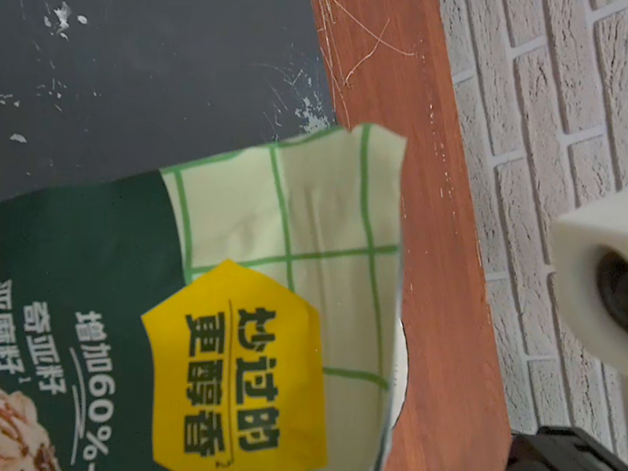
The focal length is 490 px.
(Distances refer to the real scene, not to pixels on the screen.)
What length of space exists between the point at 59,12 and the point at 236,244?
0.615ft

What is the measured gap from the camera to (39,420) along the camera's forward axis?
4.60 inches

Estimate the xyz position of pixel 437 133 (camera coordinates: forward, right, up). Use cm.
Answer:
(60.7, 14.5, 11.0)

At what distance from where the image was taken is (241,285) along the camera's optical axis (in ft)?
0.352

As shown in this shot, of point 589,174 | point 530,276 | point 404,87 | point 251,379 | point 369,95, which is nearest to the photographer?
point 251,379

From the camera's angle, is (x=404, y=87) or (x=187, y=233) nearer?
(x=187, y=233)

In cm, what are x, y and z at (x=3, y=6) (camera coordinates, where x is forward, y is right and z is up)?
(21.6, -13.3, 9.0)

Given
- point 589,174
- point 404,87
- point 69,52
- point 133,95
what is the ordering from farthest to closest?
point 589,174
point 404,87
point 133,95
point 69,52

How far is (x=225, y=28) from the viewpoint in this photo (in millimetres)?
313

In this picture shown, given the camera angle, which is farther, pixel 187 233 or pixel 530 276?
pixel 530 276

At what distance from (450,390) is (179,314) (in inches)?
19.08

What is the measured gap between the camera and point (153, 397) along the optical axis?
0.110 meters

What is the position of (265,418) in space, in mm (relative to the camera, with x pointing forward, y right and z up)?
(102, -11, -37)

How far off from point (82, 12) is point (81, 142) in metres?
0.061

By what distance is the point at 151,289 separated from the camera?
0.112m

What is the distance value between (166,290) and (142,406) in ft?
0.084

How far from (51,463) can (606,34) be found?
67.9 centimetres

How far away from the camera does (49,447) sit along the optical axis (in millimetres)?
114

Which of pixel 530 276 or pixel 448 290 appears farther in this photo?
pixel 530 276

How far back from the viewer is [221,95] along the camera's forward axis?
0.300 metres

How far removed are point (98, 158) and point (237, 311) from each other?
161 mm

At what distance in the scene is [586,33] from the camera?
0.611m

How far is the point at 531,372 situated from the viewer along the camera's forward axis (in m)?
0.669
